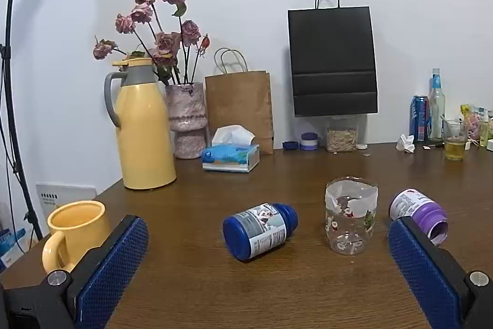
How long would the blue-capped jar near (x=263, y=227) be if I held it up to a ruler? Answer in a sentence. Taking its longest dimension, the blue-capped jar near (x=263, y=227) measures about 105 mm.
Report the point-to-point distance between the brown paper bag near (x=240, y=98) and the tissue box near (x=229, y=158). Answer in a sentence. The segment joining the brown paper bag near (x=240, y=98) and the tissue box near (x=229, y=158) has a length of 241 mm.
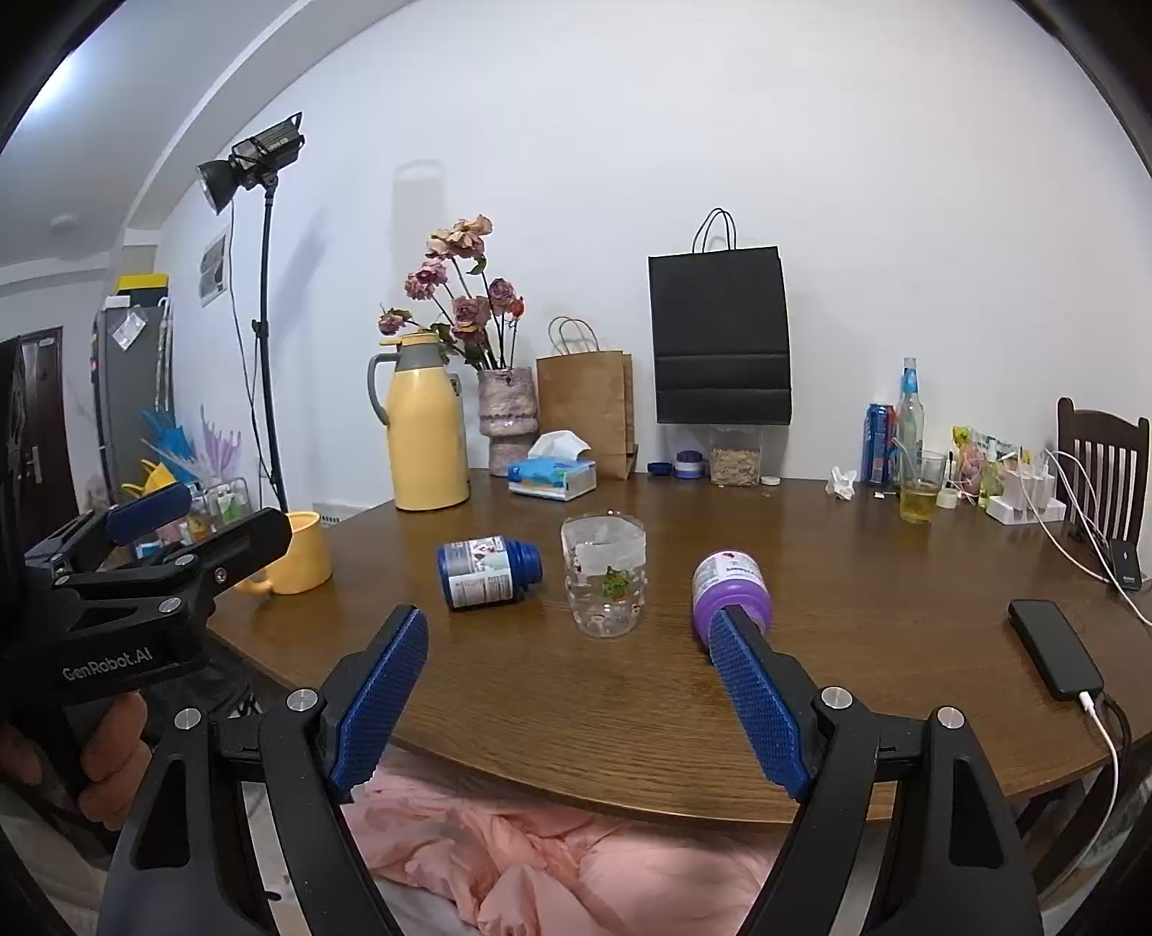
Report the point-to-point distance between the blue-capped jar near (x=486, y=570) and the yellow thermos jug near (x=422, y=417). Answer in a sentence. The segment joining the blue-capped jar near (x=486, y=570) and the yellow thermos jug near (x=422, y=417) has a length of 401 mm.
